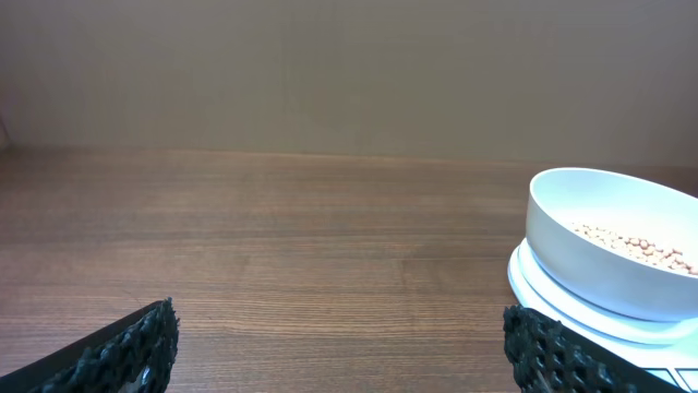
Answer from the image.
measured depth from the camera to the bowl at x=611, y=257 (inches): 9.6
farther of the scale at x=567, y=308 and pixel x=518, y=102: pixel x=518, y=102
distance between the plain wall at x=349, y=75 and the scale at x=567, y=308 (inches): 16.8
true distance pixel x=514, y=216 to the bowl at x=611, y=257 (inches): 9.1
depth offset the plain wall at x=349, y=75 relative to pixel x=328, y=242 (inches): 6.0
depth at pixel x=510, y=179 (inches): 22.5
